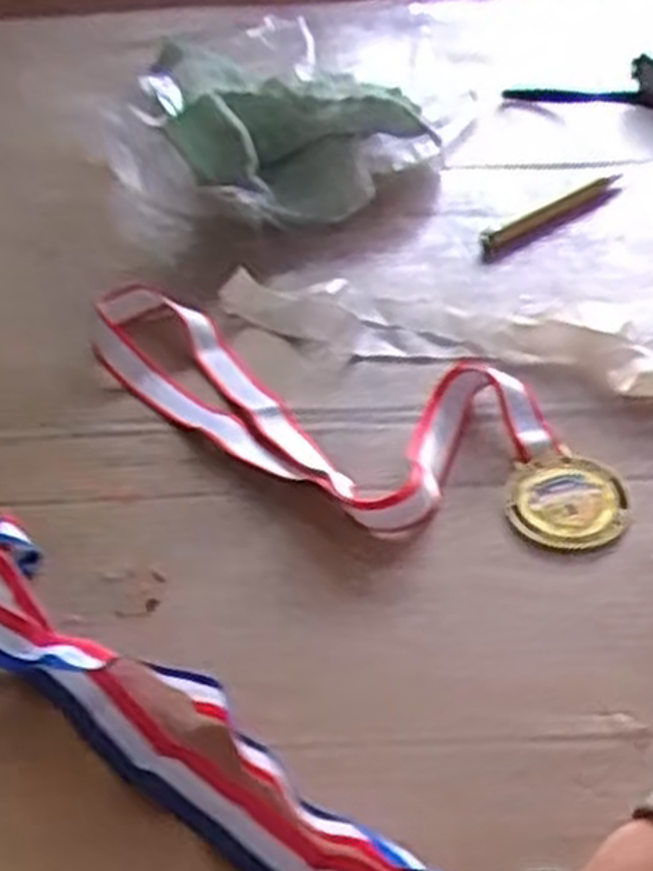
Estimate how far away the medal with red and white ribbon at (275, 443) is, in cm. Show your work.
Endpoints: (113, 376), (629, 494)
Physical size ≈ 27.7 cm
Apparent size = sqrt((629 - 113)^2 + (494 - 376)^2) = 529 px
Focal length ≈ 1120 px
Depth = focal length * physical size / apparent size = 1120 * 27.7 / 529 = 58.6 cm
